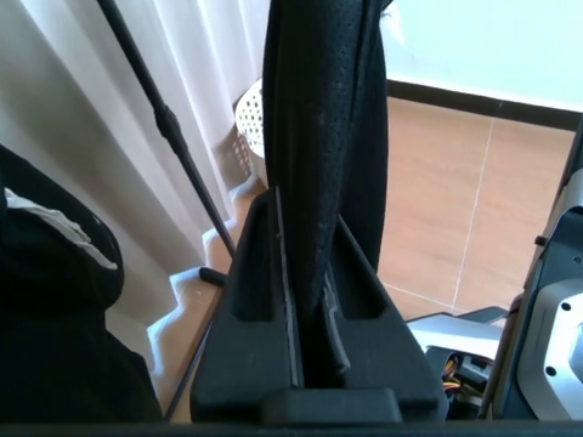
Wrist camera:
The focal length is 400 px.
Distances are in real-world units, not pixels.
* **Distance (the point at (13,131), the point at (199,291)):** 0.83 m
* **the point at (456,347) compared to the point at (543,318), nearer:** The point at (543,318)
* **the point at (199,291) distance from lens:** 1.34 m
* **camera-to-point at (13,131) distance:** 0.62 m
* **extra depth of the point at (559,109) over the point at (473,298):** 0.21 m
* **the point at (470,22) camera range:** 1.36 m
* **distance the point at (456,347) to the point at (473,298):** 0.34 m
